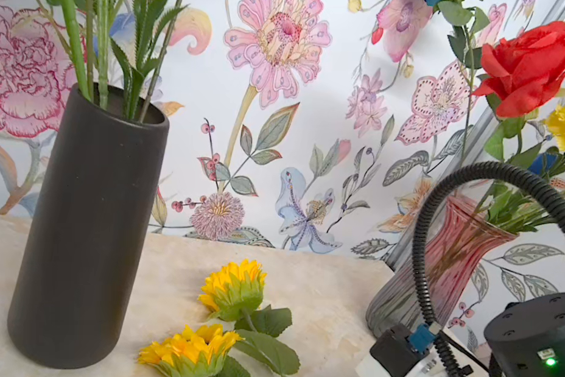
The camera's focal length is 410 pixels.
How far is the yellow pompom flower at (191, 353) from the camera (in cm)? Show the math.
Actual span ~ 8.4 cm
Opposite edges: (139, 356), (228, 351)
Span in the image = sqrt((228 - 139)**2 + (356 - 351)**2) = 89 px
Distance = focal length * actual span / span in the image = 410 * 8.4 / 89 = 38.7 cm
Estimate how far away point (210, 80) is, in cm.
51.9
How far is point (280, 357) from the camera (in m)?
0.416
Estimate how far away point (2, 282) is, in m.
0.401
